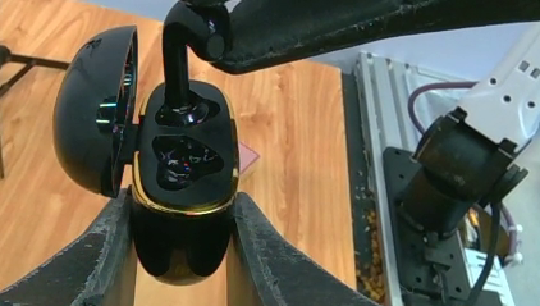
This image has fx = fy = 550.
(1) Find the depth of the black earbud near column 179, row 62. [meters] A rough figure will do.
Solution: 0.13 m
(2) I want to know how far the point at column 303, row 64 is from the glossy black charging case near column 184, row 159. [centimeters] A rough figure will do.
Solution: 69 cm
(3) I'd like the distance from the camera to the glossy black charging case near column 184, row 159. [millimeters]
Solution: 118 mm
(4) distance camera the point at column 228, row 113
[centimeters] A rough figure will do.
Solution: 13 cm
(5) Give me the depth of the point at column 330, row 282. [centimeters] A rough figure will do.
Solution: 9 cm
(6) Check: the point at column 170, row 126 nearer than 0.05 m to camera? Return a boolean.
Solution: false
